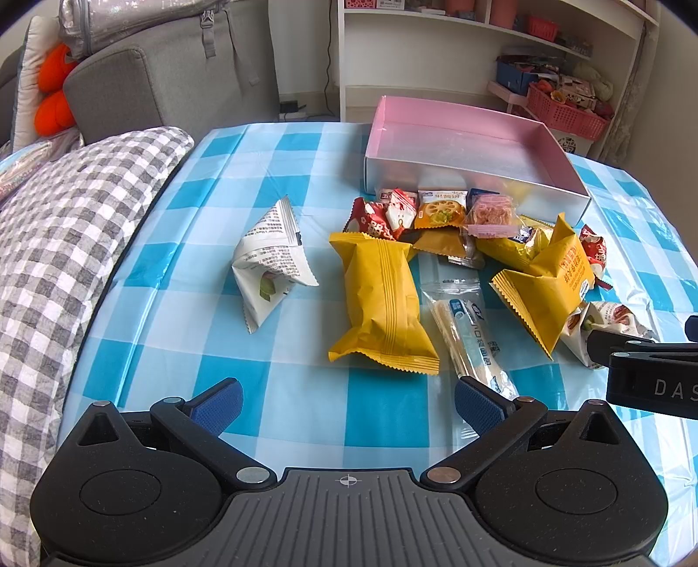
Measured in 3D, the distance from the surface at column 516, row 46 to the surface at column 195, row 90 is 123 cm.
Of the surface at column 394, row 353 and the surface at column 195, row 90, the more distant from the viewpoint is the surface at column 195, row 90.
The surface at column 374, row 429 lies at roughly 20 cm from the camera.
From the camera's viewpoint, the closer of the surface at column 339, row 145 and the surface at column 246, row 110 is the surface at column 339, row 145.
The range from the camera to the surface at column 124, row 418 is 8 cm.
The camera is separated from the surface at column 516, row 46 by 88 cm.
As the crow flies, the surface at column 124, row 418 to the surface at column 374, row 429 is 16 cm.
